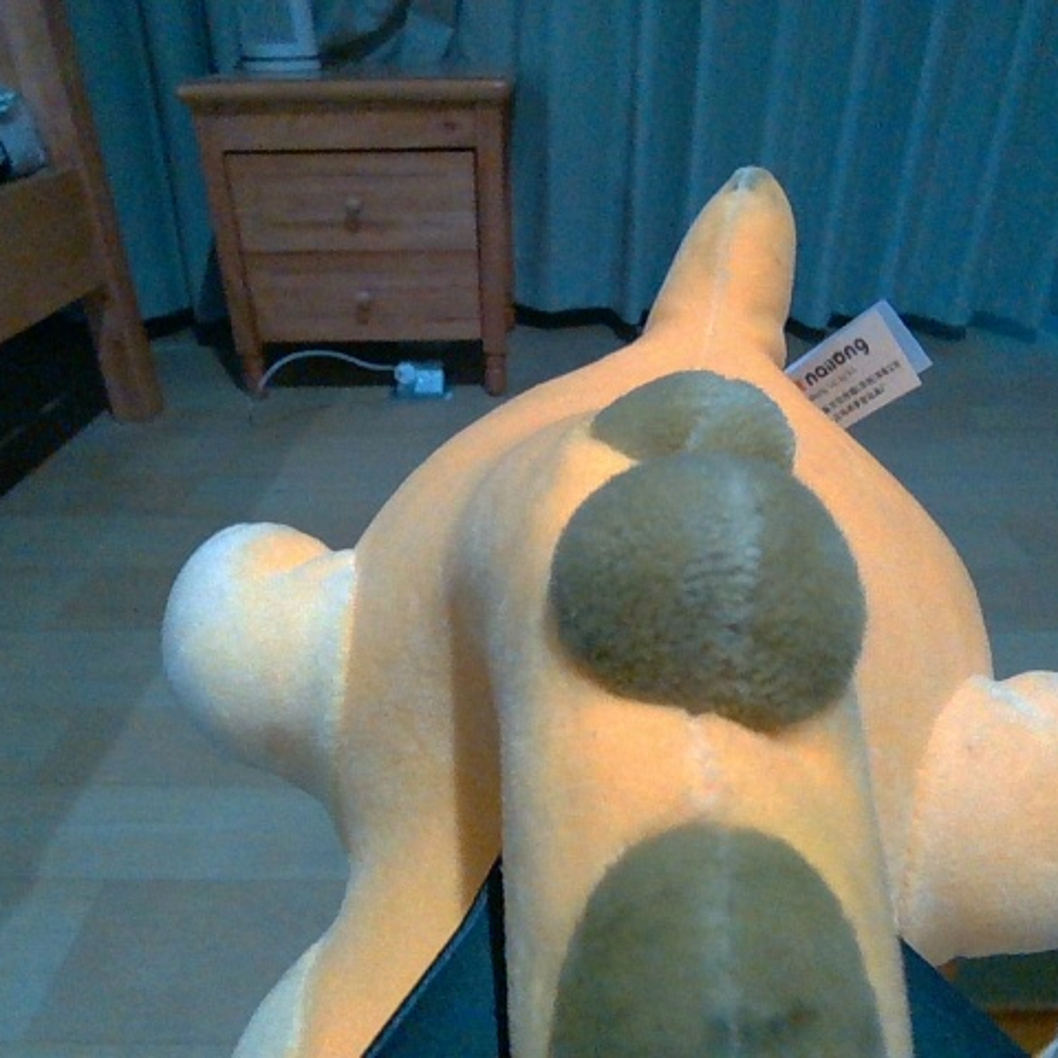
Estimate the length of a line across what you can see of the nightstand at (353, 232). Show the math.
True size ≈ 45.3 cm
Endpoints: (214, 232), (510, 232)
Apparent size = 510 - 214 = 296 px
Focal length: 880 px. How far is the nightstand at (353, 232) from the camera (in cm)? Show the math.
Depth = focal length * true size / apparent size = 880 * 45.3 / 296 = 134.7 cm
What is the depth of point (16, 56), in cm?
114.7
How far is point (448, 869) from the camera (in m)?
0.12
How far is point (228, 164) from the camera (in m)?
1.29
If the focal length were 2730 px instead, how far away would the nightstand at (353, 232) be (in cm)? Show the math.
Depth = focal length * true size / apparent size = 2730 * 45.3 / 296 = 417.8 cm
